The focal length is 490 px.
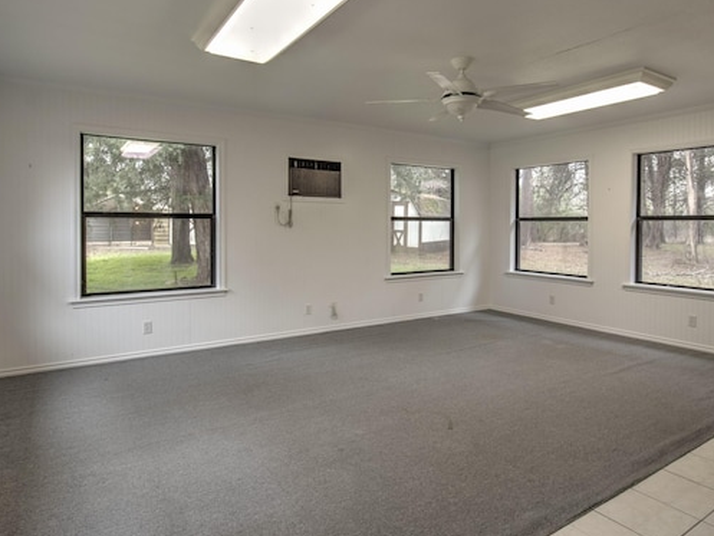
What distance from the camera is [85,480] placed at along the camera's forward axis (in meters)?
2.54

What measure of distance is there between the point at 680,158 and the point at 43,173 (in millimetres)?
6157

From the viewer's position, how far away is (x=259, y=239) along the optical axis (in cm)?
532

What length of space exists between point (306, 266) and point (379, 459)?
125 inches

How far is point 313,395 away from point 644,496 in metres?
2.18

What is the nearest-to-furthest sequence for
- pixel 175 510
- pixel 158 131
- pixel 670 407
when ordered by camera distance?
pixel 175 510 → pixel 670 407 → pixel 158 131

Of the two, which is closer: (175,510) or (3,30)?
(175,510)

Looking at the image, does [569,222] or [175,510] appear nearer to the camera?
[175,510]

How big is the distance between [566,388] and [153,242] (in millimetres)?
3947

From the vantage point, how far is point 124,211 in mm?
4670

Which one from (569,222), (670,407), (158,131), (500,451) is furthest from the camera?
(569,222)

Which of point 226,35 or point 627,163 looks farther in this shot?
point 627,163

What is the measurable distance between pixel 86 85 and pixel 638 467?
4963mm

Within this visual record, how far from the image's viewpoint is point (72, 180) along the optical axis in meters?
4.39

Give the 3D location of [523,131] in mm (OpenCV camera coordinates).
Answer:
(2103, -1722, 6092)

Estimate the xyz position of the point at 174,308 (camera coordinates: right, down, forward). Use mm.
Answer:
(-1789, 392, 4912)

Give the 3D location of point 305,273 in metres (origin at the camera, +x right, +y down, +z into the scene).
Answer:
(-0.59, 0.06, 5.65)

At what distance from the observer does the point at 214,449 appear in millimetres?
2861

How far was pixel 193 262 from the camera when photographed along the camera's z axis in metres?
5.07

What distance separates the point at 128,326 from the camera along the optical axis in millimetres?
4697

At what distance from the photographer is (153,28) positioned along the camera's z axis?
3067mm

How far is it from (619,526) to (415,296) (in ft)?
15.0

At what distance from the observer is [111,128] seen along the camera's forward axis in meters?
4.51
